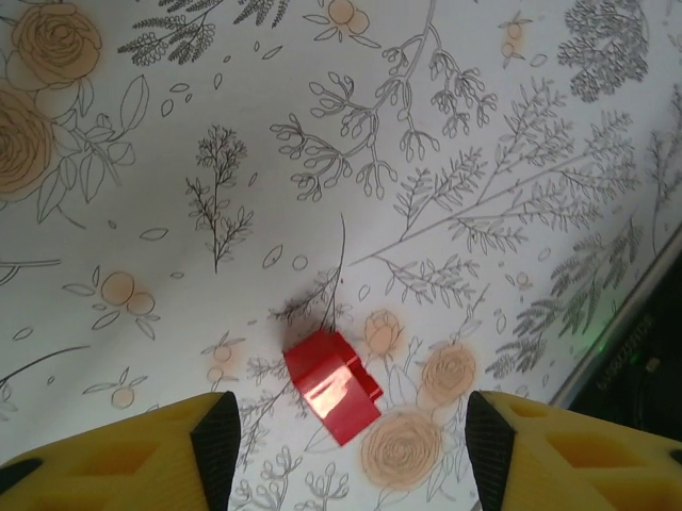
### From the viewpoint of this shot, is pixel (632, 327) under 14 cm away? Yes or no?
No

### I'd like the distance from the camera to pixel (22, 138).
It's about 14.3 cm away.

### I want to know how far pixel (549, 363) is from pixel (22, 138).
I'd say 24.2 cm.

### Give me the depth of pixel (549, 363).
20.5 cm.

### How far is pixel (552, 265) from me, looking through this camera?
Estimated at 20.0 cm.

### Which one is less deep in the scene, pixel (614, 188) or pixel (498, 412)?
Pixel (498, 412) is the nearer one.

### Does pixel (481, 181) lie beyond 30 cm of the camera? Yes or no?
No

### Measure pixel (498, 412) to pixel (614, 188), straight line.
Around 18.0 cm.

